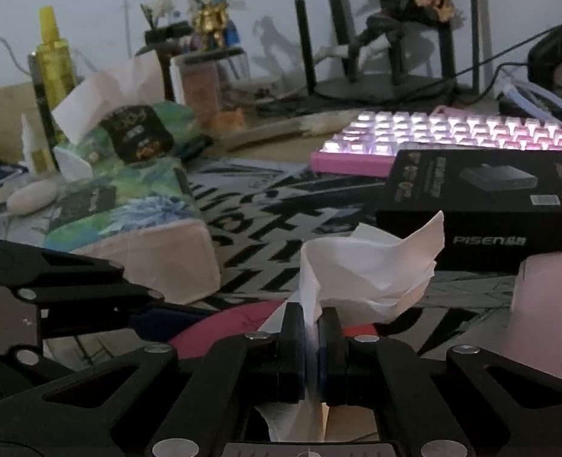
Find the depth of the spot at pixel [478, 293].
It's 223 mm away.

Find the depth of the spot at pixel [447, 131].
It's 389 mm away.

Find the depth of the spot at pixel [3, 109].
It's 1517 mm away.

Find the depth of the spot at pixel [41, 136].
It's 550 mm away.

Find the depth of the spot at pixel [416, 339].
It's 203 mm away.

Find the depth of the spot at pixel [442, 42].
It's 604 mm away.

